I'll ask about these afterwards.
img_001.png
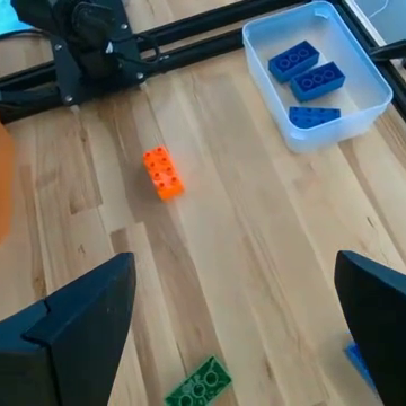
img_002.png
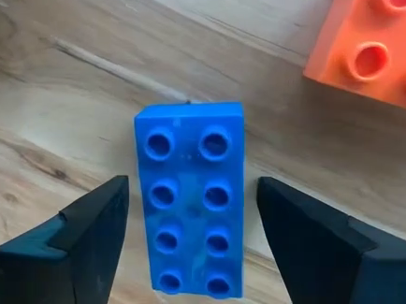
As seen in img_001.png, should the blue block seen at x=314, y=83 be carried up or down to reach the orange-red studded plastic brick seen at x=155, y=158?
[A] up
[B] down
[B]
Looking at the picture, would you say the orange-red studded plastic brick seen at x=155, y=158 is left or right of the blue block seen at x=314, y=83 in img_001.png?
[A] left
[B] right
[A]
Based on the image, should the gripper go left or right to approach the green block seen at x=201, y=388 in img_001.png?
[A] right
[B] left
[B]
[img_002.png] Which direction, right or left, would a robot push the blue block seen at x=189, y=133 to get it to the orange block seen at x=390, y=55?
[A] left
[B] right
[B]
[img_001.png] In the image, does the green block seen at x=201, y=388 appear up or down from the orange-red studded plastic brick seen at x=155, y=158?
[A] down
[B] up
[A]
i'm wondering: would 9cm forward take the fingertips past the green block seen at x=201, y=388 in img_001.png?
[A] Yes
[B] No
[B]
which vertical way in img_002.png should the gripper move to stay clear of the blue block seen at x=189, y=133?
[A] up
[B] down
[B]
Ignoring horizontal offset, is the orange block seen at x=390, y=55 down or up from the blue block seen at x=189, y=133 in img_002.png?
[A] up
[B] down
[A]
